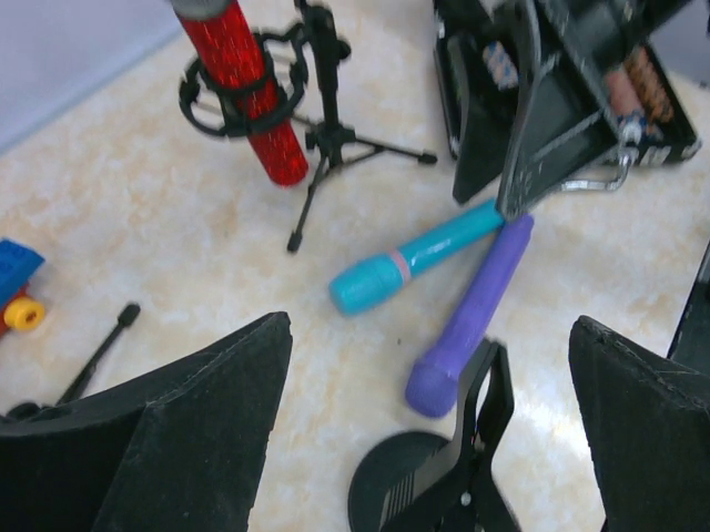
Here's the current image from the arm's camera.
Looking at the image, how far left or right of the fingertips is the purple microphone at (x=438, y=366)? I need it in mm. Right 11 mm
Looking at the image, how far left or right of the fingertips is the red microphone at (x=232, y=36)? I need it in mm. Left 126 mm
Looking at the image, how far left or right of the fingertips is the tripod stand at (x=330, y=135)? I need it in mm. Left 95 mm
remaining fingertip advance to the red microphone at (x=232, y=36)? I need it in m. 0.23 m
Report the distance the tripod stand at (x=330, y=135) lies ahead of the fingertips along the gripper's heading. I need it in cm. 33 cm
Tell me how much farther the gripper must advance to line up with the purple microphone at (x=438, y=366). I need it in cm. 11 cm
